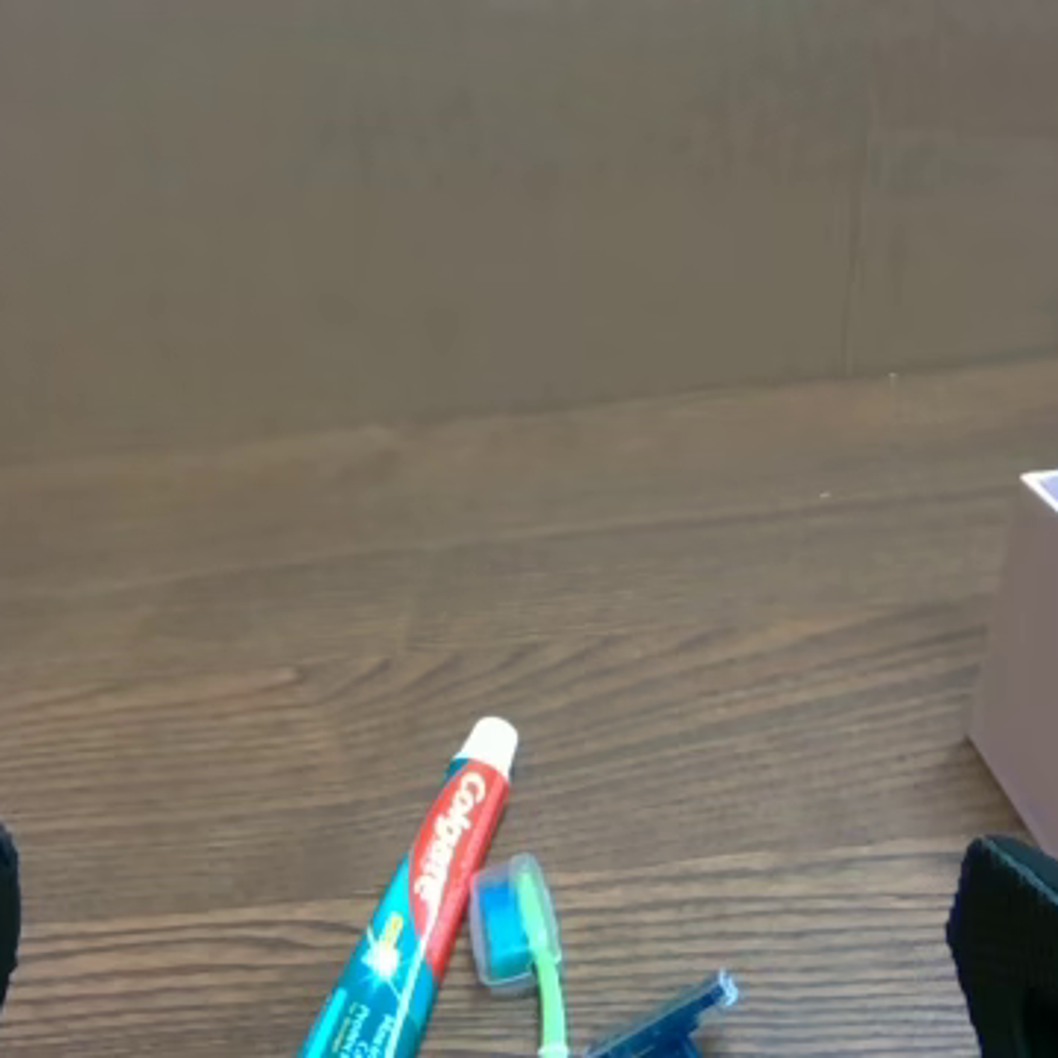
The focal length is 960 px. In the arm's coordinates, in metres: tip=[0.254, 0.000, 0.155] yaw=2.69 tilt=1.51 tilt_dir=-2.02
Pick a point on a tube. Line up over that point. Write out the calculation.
Tube: at (427, 900)
Where the gripper would land: below the image
Error right in the image ≈ -0.031 m
Error up in the image ≈ 0.119 m
Image right, in the arm's axes = (cos(yaw), sin(yaw)) = (cos(2.69), sin(2.69)) = (-0.900, 0.436)
Image up, in the arm's axes = (-sin(yaw), cos(yaw)) = (-0.436, -0.900)
Move = error right × image right + error up × image up = -0.031 × (-0.900, 0.436) + 0.119 × (-0.436, -0.900) = (-0.024, -0.121) m
Target = tip + move = (0.254, 0.000) + (-0.024, -0.121) = (0.230, -0.121) m
Distance to move = √((-0.024)² + (-0.121)²) = 0.123 m
Lined up already (within 0.02 m)? 0.123 ≥ 0.02, so no
